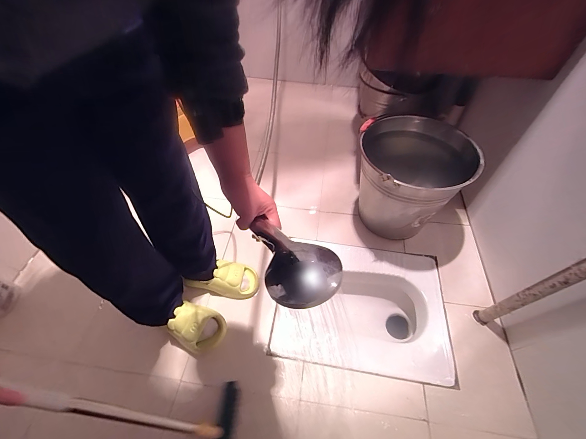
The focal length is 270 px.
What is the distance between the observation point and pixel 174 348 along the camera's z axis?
729mm

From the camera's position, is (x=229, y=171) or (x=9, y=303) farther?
(x=9, y=303)

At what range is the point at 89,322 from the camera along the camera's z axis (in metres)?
0.770

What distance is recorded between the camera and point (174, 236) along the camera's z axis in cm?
60.0

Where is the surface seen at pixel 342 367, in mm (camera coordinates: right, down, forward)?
(133, 393, 715)

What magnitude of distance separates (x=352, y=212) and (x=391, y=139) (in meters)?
0.293

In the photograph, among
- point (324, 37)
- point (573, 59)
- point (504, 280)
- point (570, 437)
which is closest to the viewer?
point (573, 59)

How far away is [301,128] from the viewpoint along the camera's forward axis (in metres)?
1.417

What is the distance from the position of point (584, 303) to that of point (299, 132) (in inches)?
47.05

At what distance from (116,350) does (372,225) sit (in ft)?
2.900

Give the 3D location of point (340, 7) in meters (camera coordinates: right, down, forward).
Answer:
(0.258, -1.154, 1.462)

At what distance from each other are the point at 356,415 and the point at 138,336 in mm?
611

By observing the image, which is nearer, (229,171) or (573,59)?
(229,171)

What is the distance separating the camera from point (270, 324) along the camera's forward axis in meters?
0.768

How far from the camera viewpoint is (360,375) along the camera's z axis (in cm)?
70.2

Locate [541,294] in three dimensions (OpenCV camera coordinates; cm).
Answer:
(53.9, 16.1, 58.3)

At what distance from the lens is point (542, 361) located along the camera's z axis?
768mm

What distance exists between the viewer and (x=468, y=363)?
0.725 meters

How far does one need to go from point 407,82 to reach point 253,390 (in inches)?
45.47

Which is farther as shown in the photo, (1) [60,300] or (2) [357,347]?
(1) [60,300]

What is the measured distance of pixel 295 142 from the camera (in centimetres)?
133.1

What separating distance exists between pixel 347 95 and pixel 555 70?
1.023 meters

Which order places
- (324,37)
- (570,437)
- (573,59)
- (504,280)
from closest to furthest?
(573,59)
(570,437)
(504,280)
(324,37)
